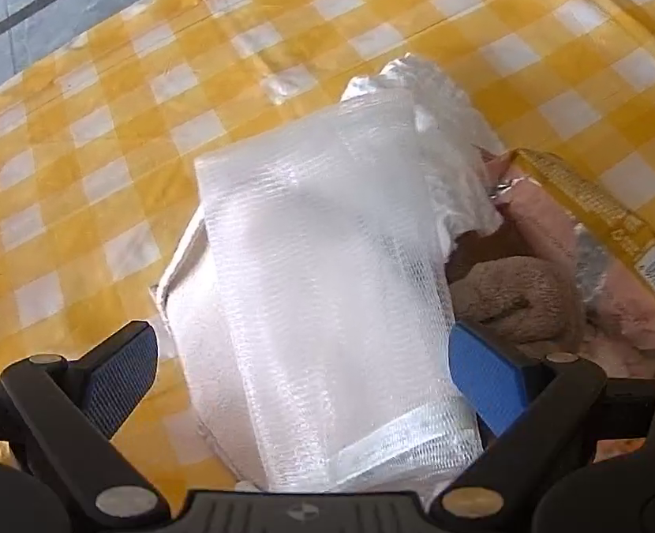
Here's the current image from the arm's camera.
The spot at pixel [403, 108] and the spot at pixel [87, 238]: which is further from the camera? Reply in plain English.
Probably the spot at pixel [87, 238].

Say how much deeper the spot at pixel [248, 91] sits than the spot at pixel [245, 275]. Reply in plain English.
13.2 centimetres more distance.

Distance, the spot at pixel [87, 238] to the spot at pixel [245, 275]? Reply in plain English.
It comes to 15.1 centimetres.

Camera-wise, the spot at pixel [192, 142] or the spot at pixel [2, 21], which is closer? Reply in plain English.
The spot at pixel [192, 142], by the look of it.

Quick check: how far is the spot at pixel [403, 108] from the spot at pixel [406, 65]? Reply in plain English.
9.4 centimetres or so.

